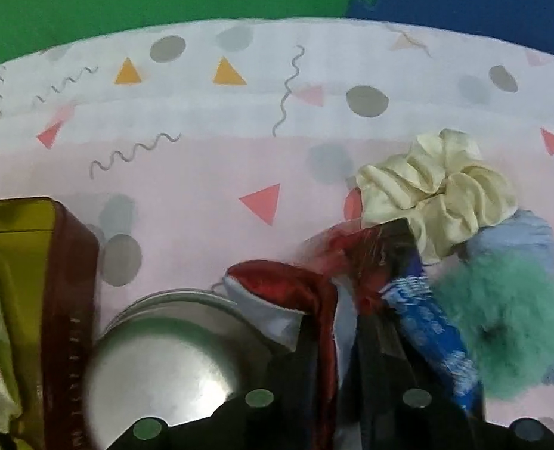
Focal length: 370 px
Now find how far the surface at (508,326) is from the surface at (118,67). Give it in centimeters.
33.3 cm.
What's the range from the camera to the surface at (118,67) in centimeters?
27.4 cm.
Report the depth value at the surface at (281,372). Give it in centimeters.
8.9 cm.
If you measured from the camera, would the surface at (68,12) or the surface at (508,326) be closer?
The surface at (508,326).
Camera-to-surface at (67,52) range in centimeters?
28.8 cm.
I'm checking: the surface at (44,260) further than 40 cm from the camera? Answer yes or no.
No.
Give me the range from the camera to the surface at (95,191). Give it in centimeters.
23.2 cm.
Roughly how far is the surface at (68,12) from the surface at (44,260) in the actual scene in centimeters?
25.3 cm.
